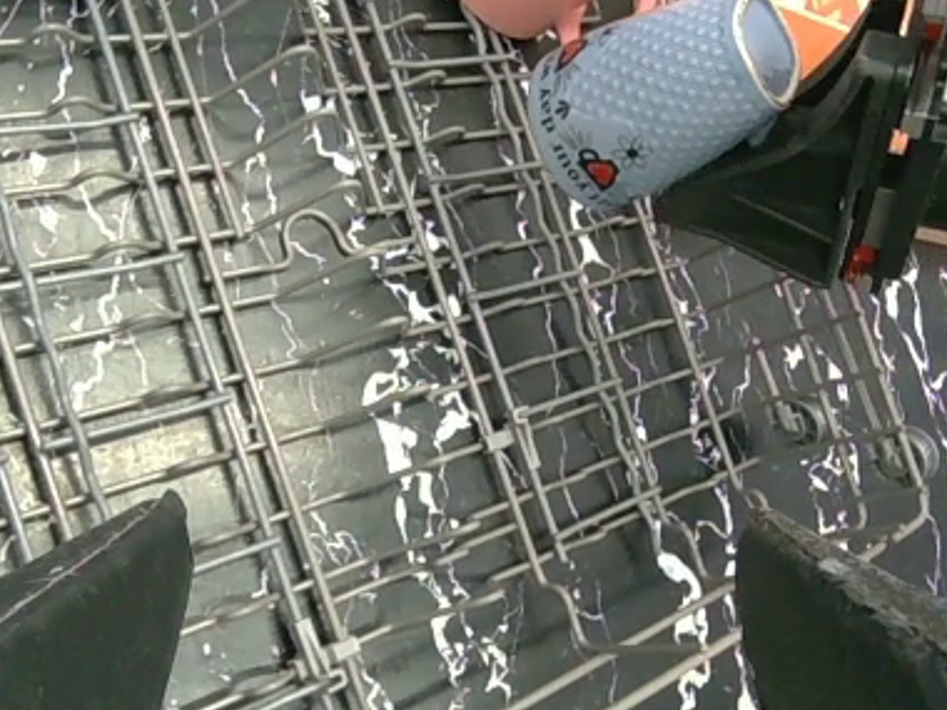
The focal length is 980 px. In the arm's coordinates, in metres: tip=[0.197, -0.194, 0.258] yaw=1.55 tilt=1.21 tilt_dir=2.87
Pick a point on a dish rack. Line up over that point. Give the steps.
Dish rack: at (103, 200)
Where the gripper would land: (96, 609)
Gap right in the image ≈ -0.013 m
Gap up in the image ≈ 0.155 m
Image right, in the arm's axes = (cos(yaw), sin(yaw)) = (cos(1.55), sin(1.55)) = (0.021, 1.000)
Image up, in the arm's axes = (-sin(yaw), cos(yaw)) = (-1.000, 0.021)
Move = gap right × image right + gap up × image up = -0.013 × (0.021, 1.000) + 0.155 × (-1.000, 0.021) = (-0.155, -0.010) m
Goal = tip + move = (0.197, -0.194) + (-0.155, -0.010) = (0.042, -0.204) m
Distance to move = √((-0.155)² + (-0.010)²) = 0.155 m
Lined up to begin with (within 0.02 m)? 0.155 ≥ 0.02, so no
